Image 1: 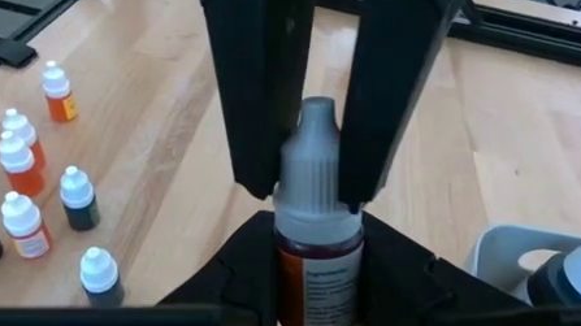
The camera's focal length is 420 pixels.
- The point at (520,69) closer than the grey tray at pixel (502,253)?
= No
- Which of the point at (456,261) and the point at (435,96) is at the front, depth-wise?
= point at (456,261)
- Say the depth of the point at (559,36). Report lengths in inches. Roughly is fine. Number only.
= 21
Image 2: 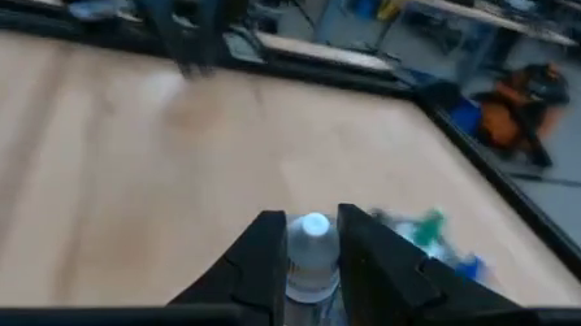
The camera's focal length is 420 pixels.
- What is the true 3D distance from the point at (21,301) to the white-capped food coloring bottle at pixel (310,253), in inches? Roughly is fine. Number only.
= 9
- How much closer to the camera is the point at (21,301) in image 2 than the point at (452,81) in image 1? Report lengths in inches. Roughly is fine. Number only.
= 8
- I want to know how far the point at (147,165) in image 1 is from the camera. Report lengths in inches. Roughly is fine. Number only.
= 12
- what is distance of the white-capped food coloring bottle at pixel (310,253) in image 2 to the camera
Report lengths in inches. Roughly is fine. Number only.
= 4
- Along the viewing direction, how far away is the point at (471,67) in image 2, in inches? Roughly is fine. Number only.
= 121
